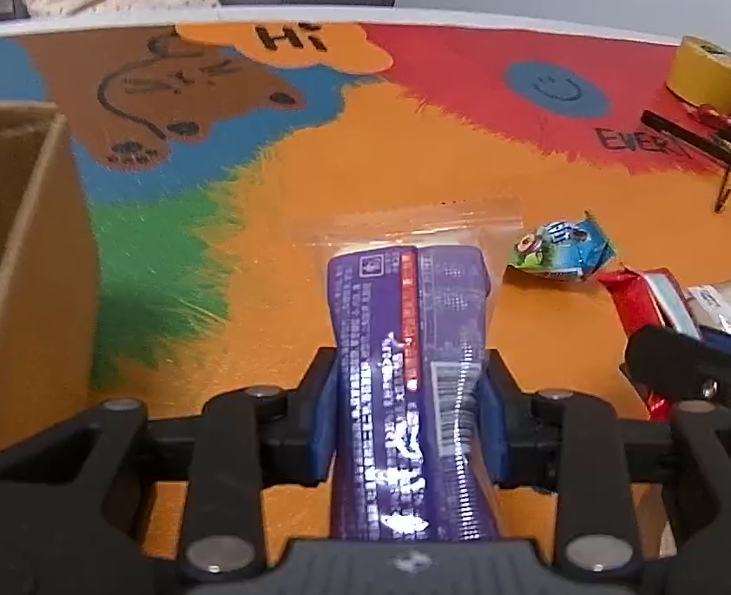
> Is the separation between the small bag near (561, 247) and the camera under 50 cm? Reply YES or NO.
YES.
> Is the separation between point (350, 408) and the camera under 7 cm? Reply YES or NO.
NO.
> Is the separation between the long packet near (409, 317) and the camera under 40 cm? Reply YES or NO.
YES.
> Is the separation between point (532, 196) and the camera under 17 cm? Reply YES or NO.
NO.
> Is the separation between point (10, 400) and the camera under 7 cm? Reply YES or NO.
NO.
> Is the separation between point (96, 203) and the camera under 55 cm? Reply YES or NO.
YES.
